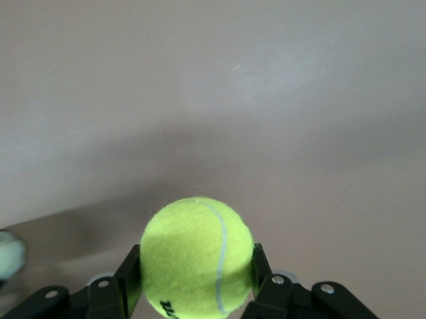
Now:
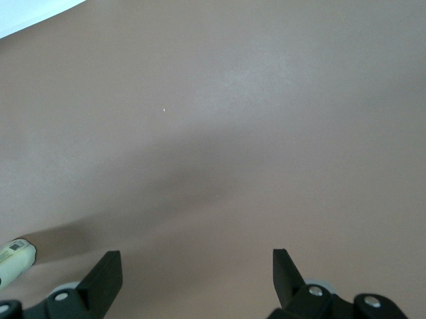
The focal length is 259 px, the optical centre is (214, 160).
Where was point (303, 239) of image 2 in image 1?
[398, 279]
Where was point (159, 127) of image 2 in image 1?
[220, 95]
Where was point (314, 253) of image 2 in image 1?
[410, 300]
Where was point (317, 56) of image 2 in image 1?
out of view
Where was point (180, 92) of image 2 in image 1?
[260, 45]
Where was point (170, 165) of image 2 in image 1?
[227, 153]
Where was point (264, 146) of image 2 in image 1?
[369, 141]
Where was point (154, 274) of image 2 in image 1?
hidden
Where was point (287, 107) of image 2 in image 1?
[416, 86]
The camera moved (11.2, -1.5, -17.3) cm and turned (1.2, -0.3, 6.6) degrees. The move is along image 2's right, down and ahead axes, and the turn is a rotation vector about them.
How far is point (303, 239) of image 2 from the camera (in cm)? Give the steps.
Match in image 1: (398, 279)
Lens distortion: small
Corrected for the turn = (398, 279) rotated by (-1.2, 0.3, -6.6) degrees = (415, 264)
Parallax in x = 415 - 303 = 112 px
Pixels from centre = 415 - 214 = 201 px
Depth = (focal length * move right - pixels from centre * move ahead) / parallax = (259 * 11.2 - 201 * (-17.3)) / 112 = (2900.8 - (-3477.3)) / 112 = 6378.1 / 112 = 56.9 cm
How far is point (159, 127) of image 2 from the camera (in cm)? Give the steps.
Match in image 1: (220, 95)
Lens distortion: small
Corrected for the turn = (220, 95) rotated by (-1.2, 0.3, -6.6) degrees = (214, 100)
Parallax in x = 214 - 159 = 55 px
Pixels from centre = 214 - 214 = 0 px
Depth = (focal length * move right - pixels from centre * move ahead) / parallax = (259 * 11.2 - 0 * (-17.3)) / 55 = (2900.8 - 0) / 55 = 2900.8 / 55 = 52.7 cm
